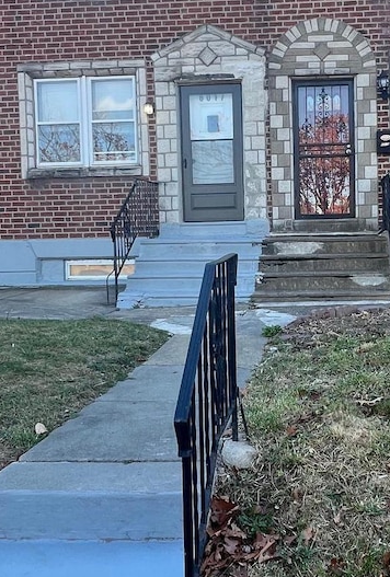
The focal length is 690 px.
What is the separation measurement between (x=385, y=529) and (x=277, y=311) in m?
5.20

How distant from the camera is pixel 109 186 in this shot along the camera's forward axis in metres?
11.5

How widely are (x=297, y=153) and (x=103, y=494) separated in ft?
28.8

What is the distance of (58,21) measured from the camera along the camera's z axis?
1138 centimetres

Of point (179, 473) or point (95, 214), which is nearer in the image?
point (179, 473)

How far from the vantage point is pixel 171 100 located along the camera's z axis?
11107 mm

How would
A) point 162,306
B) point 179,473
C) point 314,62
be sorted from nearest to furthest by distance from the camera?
point 179,473 < point 162,306 < point 314,62

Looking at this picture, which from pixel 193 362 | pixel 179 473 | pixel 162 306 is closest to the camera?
pixel 193 362

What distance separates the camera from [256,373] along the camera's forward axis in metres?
5.09

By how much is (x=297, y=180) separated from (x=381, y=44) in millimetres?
2496

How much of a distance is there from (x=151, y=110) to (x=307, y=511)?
29.6ft

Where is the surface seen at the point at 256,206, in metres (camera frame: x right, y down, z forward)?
(1.00, -1.33, 11.05)

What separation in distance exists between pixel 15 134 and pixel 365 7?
6030 mm

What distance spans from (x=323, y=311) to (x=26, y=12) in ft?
24.3

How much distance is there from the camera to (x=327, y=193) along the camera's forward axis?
11.1 metres

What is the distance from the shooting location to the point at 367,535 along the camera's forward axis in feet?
9.48

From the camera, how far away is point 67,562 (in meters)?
2.91

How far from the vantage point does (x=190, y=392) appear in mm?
2445

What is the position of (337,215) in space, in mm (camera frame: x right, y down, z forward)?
(2332, -1197, 11050)

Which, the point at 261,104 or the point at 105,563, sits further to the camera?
the point at 261,104

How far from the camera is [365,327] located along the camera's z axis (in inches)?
250

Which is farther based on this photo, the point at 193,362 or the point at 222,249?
the point at 222,249

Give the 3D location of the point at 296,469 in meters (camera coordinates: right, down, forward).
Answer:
(0.51, 0.91, 3.44)
